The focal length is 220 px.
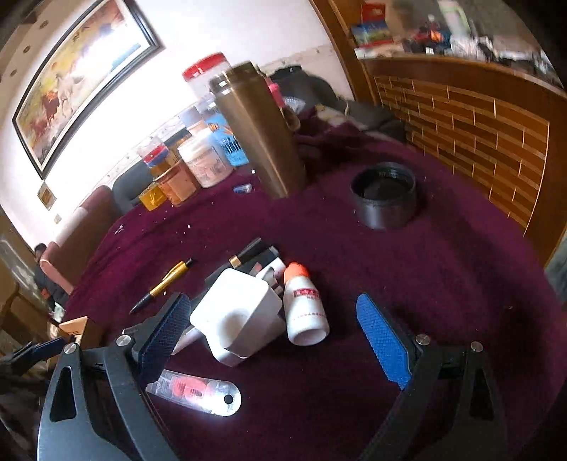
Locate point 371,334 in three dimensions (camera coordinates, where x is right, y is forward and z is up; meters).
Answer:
(0.048, 0.090, -0.048)

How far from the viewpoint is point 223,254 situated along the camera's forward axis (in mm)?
255

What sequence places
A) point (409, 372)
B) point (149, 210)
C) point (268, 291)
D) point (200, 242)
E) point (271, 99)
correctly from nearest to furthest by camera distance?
1. point (409, 372)
2. point (268, 291)
3. point (271, 99)
4. point (200, 242)
5. point (149, 210)

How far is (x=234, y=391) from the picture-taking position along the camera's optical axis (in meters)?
0.13

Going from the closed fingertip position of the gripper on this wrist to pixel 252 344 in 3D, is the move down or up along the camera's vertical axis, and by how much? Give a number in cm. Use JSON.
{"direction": "down", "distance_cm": 3.0}

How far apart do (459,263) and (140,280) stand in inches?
15.80

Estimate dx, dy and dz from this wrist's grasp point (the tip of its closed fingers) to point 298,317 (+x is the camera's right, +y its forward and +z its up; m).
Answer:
(0.015, 0.000, -0.015)

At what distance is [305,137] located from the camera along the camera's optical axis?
0.33m

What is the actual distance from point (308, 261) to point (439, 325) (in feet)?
0.40

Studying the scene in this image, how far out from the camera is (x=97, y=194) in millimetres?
1391

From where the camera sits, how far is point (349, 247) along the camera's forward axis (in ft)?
0.60

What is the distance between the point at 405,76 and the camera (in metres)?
0.59

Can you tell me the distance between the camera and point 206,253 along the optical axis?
0.889 feet

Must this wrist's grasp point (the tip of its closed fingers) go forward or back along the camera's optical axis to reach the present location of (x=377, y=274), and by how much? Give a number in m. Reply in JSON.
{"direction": "forward", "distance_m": 0.023}

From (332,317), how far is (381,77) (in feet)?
3.75

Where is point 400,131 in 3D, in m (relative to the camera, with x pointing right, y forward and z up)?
(0.617, 0.839, 0.489)

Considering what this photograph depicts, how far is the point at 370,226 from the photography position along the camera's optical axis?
184 mm

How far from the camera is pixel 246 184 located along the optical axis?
341 mm

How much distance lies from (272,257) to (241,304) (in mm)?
77

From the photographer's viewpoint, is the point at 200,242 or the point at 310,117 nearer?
the point at 200,242

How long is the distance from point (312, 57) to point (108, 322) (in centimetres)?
178.5

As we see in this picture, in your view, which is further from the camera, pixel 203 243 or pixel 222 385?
pixel 203 243

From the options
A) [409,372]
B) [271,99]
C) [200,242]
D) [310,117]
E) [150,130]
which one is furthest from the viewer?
[150,130]

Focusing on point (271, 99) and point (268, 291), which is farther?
point (271, 99)

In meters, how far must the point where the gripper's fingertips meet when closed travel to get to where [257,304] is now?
0.01

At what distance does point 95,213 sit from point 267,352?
1.82m

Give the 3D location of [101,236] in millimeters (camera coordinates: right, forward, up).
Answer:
(-1305, 1308, -20)
